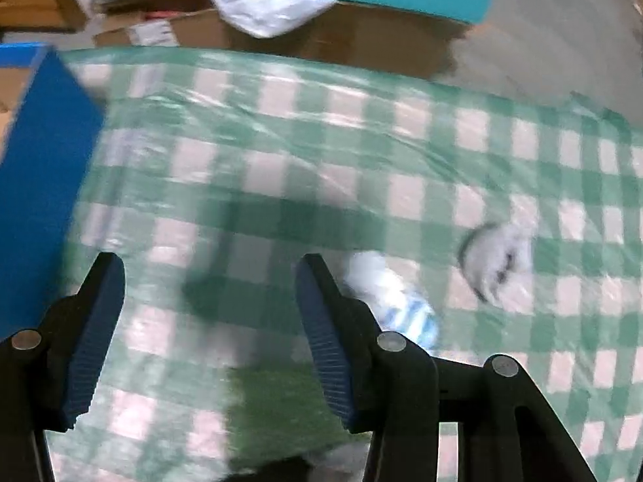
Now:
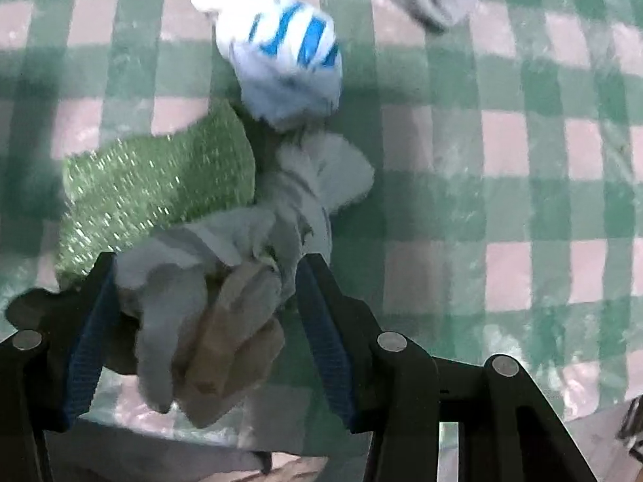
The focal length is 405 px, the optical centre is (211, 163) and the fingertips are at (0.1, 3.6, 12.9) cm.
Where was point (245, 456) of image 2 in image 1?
out of view
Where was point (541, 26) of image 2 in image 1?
[553, 288]
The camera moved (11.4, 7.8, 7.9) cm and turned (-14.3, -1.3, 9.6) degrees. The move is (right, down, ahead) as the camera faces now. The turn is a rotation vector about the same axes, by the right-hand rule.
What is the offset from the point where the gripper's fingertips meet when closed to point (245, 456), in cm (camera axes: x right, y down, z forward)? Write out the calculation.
Same point in image 1: out of view, so can't triangulate
Depth ≈ 25.3 cm
Right of the camera ≈ 2.7 cm
Down from the camera ≈ 22.7 cm
From the fingertips = (right, down, depth) − fingertips = (2.7, 22.7, 25.3) − (0.1, 3.6, 12.9) = (2.6, 19.1, 12.4) cm
Would closing now pinch that exact spot? no
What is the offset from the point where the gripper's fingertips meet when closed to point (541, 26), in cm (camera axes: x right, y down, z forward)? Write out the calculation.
Same point in image 1: (553, 288)
Lens distortion: too large to triangulate
Depth ≈ 17.2 cm
Right of the camera ≈ 19.9 cm
Down from the camera ≈ -8.2 cm
From the fingertips = (right, down, depth) − fingertips = (19.9, -8.2, 17.2) − (0.1, 3.6, 12.9) = (19.8, -11.8, 4.3) cm
Would closing now pinch that exact spot? no
